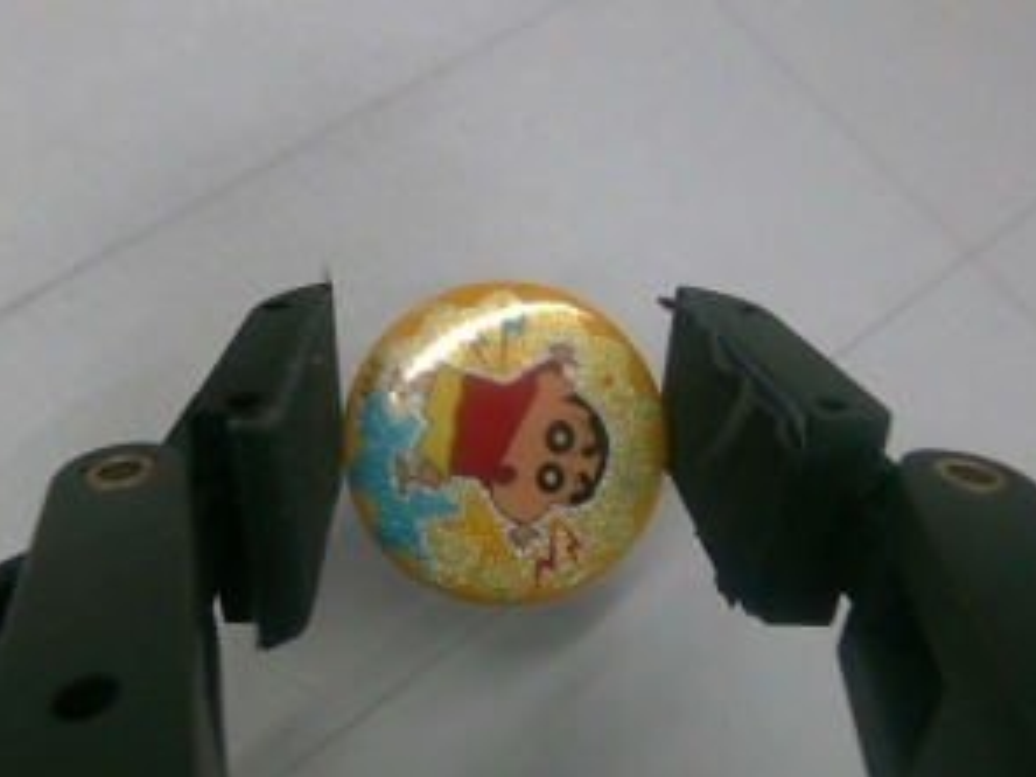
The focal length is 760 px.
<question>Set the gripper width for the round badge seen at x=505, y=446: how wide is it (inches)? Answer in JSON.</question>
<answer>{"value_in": 1.6}</answer>
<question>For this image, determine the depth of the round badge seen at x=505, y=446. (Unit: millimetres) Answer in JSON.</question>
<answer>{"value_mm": 95}</answer>
